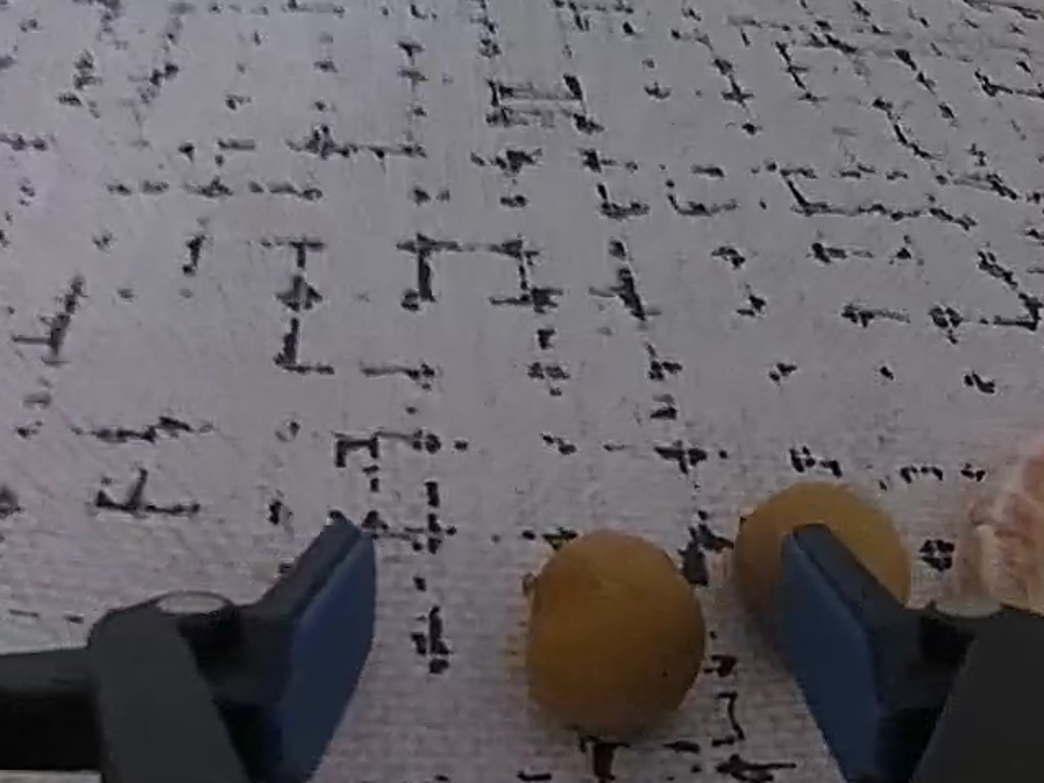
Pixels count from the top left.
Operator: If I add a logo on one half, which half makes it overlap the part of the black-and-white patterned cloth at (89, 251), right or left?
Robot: Left.
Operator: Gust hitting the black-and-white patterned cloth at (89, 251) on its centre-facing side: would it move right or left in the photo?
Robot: Left.
